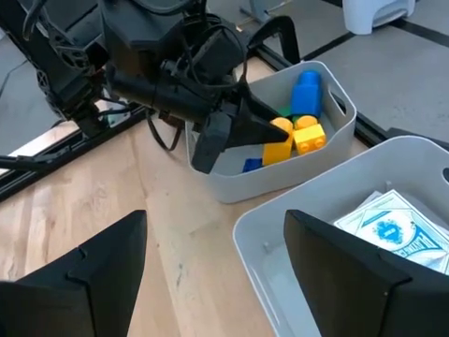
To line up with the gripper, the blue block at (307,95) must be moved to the left in this image.
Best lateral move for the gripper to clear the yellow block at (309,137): left.
